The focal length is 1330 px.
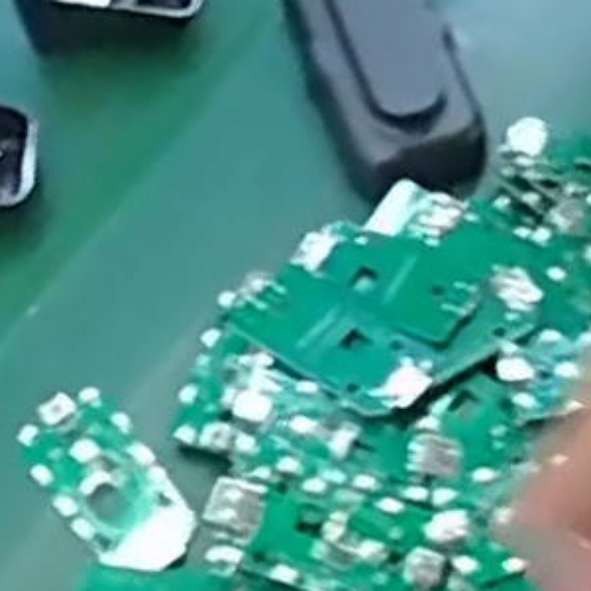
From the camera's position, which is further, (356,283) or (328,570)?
(356,283)

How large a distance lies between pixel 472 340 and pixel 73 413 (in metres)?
0.124

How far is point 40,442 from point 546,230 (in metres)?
0.172

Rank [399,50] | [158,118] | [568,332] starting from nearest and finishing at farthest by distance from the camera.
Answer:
[568,332] → [399,50] → [158,118]

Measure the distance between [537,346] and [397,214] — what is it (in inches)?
2.73

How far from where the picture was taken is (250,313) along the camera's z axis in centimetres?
41.6

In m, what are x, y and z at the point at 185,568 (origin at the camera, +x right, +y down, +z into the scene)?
(-0.031, 0.078, 0.390)

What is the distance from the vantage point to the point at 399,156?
1.433 feet

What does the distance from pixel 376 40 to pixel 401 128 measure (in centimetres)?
3.9

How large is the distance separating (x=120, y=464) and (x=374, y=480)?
0.264 ft

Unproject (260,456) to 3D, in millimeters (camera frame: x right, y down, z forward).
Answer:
(-10, 45, 380)

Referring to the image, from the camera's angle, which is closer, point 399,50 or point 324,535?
point 324,535

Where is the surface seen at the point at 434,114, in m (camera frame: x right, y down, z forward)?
(0.047, -0.061, 0.450)

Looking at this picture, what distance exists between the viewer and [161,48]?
20.47 inches

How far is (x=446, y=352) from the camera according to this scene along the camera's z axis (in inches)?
15.98

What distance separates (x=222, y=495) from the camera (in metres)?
0.374

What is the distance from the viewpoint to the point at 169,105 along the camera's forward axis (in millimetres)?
521

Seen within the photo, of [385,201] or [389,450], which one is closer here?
[389,450]

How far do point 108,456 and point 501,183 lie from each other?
6.14 inches

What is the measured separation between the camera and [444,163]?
44.9cm

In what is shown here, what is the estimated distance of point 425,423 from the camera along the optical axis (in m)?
0.400

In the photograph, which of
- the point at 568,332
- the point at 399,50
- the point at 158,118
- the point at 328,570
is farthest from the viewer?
the point at 158,118

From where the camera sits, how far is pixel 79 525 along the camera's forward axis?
402 mm
